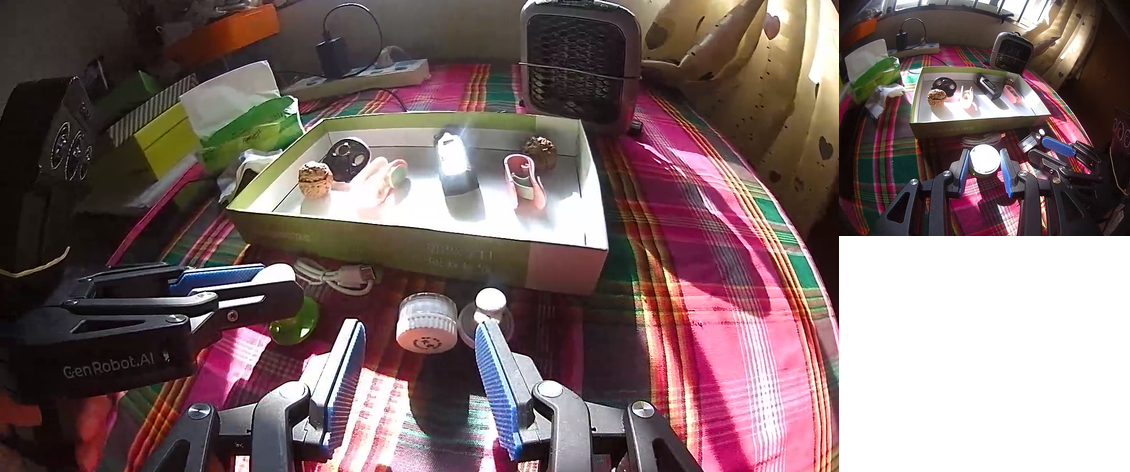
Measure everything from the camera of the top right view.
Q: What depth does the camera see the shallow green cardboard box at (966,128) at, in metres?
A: Maybe 0.142 metres.
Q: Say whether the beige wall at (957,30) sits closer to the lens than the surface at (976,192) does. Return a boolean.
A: false
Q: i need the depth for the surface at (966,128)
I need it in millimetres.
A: 143 millimetres from the camera.
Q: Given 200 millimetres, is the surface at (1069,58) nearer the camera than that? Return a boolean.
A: false
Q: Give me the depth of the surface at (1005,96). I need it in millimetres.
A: Maybe 245 millimetres.
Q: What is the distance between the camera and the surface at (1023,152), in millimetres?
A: 169 millimetres or so.
